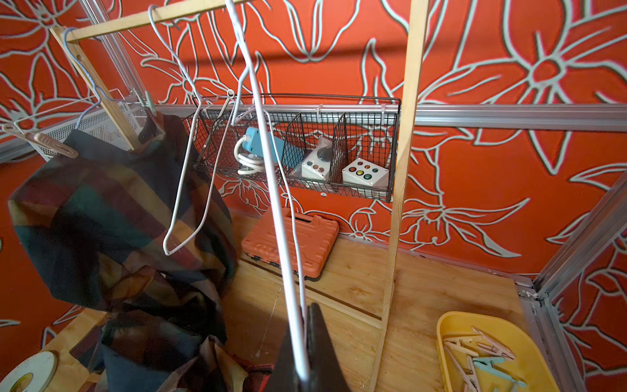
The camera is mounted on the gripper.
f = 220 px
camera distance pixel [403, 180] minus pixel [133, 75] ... -44.3 cm
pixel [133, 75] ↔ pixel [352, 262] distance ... 87.9 cm
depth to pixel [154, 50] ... 62.6 cm
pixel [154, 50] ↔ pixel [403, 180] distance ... 75.5 cm
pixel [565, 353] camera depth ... 45.1 cm
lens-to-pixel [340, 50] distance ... 44.1 cm
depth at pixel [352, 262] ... 65.0 cm
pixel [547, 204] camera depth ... 46.0 cm
